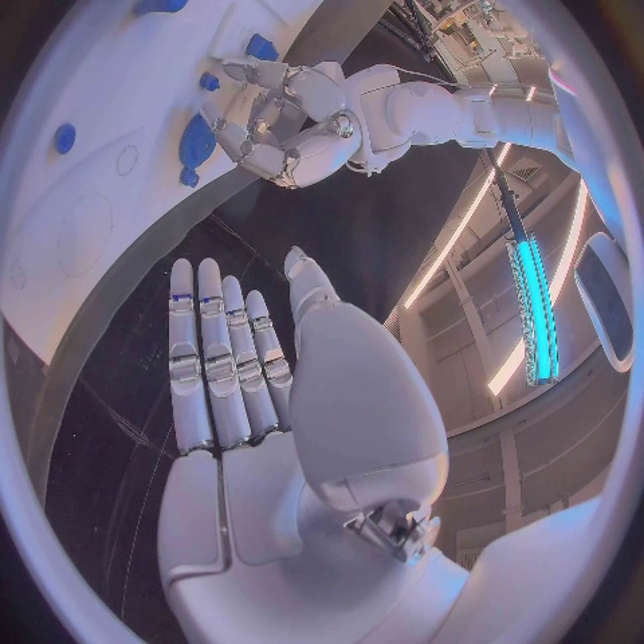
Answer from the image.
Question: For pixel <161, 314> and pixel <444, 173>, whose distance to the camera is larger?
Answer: pixel <444, 173>

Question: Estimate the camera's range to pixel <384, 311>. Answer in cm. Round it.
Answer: 128

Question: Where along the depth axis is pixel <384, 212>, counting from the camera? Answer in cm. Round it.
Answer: 90

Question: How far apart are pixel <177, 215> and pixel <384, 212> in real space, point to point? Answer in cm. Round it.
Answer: 97

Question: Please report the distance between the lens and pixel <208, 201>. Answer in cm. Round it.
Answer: 29

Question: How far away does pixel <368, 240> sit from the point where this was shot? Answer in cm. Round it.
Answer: 99

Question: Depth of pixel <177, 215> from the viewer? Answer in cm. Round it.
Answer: 22

